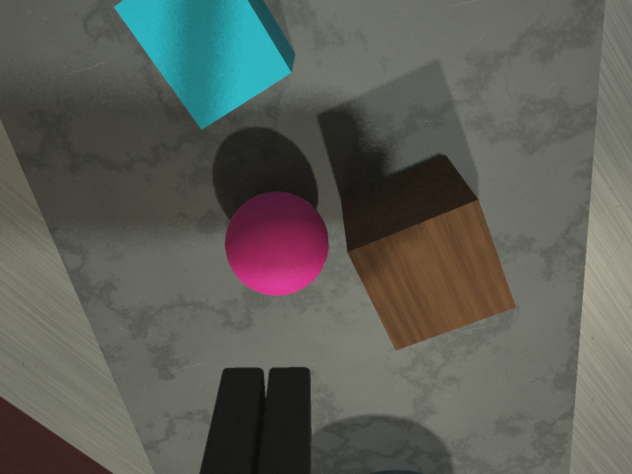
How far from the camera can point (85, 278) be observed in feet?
0.821

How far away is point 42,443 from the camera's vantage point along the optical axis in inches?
57.84

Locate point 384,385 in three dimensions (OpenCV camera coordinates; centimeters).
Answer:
(3.7, 7.9, 28.1)

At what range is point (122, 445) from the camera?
0.987 ft

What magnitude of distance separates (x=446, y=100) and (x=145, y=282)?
0.523 feet

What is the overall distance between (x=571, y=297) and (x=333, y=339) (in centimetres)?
11.8

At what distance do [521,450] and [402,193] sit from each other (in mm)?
188

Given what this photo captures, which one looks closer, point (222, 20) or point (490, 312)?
point (222, 20)

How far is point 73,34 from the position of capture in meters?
0.202

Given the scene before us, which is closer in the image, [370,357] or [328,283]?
[328,283]

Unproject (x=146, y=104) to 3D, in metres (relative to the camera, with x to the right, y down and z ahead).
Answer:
(-0.069, -0.054, 0.214)

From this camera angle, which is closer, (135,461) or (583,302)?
(583,302)

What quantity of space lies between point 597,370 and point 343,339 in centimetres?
13.6

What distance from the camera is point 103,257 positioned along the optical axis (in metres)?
0.245

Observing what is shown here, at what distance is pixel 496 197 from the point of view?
9.17 inches

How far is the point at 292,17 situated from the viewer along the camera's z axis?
0.199m

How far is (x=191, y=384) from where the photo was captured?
0.280 m

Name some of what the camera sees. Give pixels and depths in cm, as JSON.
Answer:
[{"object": "block", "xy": [425, 254], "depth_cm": 19.0}, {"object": "ball", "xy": [276, 243], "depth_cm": 19.7}]
